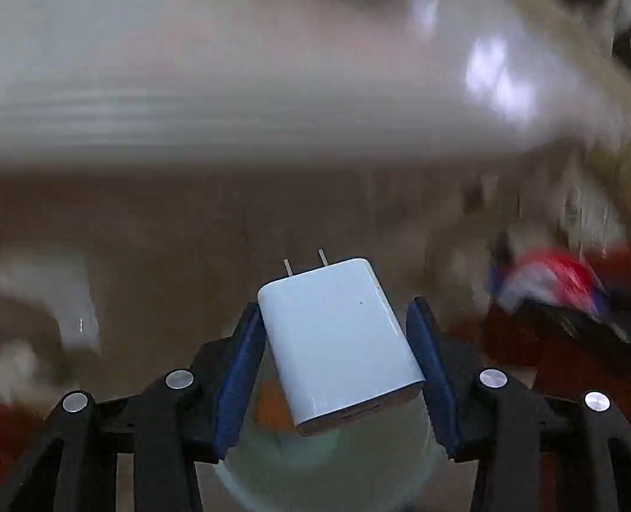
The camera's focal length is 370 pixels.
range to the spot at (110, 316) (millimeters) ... 506
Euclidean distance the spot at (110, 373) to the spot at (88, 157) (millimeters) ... 474
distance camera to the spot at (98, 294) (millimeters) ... 511
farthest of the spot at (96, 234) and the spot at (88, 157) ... spot at (96, 234)
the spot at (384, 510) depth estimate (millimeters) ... 287
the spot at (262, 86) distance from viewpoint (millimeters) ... 134
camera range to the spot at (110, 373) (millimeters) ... 470
